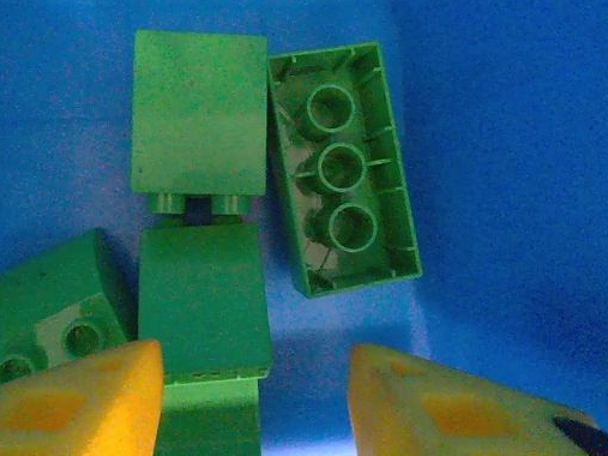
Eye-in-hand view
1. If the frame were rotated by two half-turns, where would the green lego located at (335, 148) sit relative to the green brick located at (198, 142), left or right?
right
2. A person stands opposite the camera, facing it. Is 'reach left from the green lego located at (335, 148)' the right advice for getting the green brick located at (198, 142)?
no
